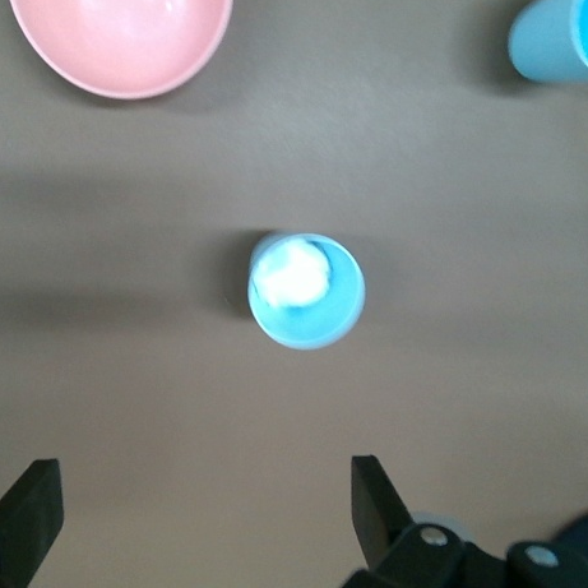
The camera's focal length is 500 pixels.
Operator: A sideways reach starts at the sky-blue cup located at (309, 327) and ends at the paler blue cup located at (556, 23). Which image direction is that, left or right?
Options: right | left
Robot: right
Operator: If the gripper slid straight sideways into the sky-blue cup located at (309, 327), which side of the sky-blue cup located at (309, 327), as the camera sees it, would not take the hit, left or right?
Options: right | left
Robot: right
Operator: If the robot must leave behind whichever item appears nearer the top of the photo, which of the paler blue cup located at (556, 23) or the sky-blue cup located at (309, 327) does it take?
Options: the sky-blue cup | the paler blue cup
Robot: the sky-blue cup
